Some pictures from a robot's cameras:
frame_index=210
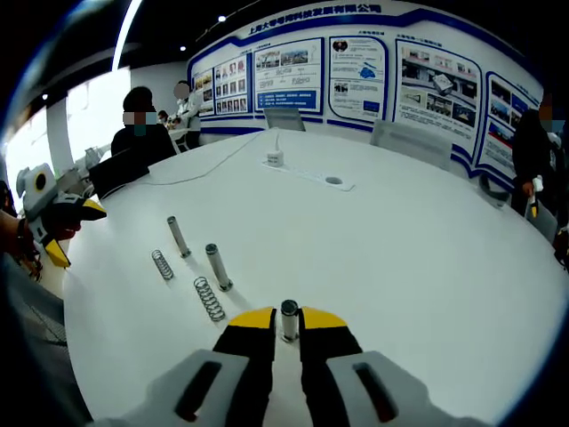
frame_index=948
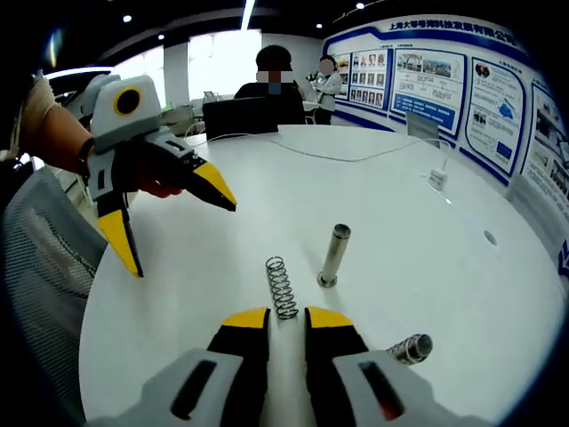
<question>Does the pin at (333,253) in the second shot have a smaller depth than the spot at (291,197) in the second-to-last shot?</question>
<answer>Yes</answer>
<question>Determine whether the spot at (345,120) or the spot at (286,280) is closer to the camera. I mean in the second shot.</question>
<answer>The spot at (286,280)</answer>
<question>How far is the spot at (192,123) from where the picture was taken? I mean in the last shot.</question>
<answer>~3.648 metres</answer>
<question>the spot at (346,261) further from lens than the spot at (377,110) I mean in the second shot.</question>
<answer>No</answer>
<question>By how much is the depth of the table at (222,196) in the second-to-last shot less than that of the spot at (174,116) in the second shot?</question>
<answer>3.006 metres</answer>
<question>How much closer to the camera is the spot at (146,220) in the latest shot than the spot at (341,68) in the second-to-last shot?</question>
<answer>1.306 metres</answer>
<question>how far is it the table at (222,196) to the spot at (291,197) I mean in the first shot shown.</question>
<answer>~0.137 metres</answer>
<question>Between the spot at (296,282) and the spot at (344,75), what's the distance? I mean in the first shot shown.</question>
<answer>~2.239 metres</answer>
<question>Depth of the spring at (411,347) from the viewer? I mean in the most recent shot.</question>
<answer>~0.058 metres</answer>
